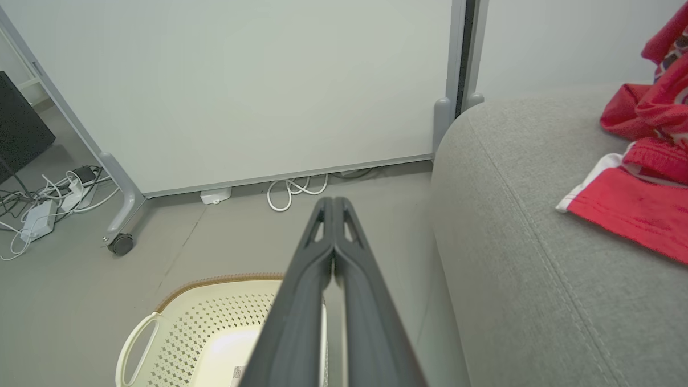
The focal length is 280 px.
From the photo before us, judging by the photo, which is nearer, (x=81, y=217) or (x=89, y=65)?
(x=89, y=65)

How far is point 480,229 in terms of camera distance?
0.311 meters

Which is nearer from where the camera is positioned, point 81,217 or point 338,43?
point 338,43

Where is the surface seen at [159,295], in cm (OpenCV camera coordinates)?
(-44.8, 24.8, 65.1)

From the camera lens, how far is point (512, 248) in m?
0.258

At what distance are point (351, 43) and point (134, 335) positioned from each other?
2.194 feet

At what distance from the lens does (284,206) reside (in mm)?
833

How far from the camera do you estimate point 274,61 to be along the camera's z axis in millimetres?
622

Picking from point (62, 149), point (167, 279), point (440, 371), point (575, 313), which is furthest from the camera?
point (62, 149)

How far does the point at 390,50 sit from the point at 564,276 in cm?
55.9

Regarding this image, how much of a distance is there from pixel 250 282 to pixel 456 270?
13.02 inches

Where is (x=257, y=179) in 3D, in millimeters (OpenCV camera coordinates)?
(-263, -41, 837)

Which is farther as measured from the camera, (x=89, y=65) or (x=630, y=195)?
(x=89, y=65)

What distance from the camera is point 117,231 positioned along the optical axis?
0.760 metres

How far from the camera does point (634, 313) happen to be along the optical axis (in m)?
0.173

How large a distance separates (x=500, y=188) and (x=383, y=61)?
0.449 m

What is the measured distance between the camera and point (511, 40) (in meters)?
0.604

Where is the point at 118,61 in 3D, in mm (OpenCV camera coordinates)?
(-522, -306, 607)

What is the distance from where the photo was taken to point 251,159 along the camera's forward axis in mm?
790

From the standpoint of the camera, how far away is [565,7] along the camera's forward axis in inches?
21.91

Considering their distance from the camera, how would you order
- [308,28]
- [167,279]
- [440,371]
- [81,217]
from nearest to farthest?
[440,371], [308,28], [167,279], [81,217]

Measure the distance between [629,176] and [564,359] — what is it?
0.156 m

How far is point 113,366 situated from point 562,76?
3.887 ft
